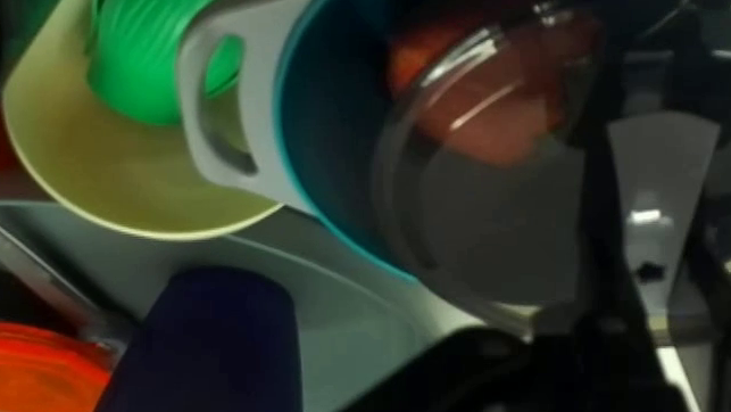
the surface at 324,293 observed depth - 33.3 cm
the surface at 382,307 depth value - 33.4 cm
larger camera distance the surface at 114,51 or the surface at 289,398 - The surface at 289,398
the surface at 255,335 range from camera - 30.9 cm
